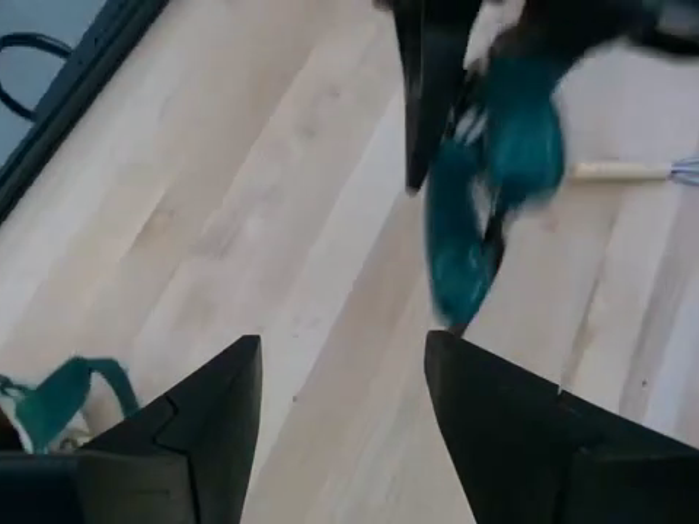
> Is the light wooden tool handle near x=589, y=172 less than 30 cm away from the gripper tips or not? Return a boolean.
False
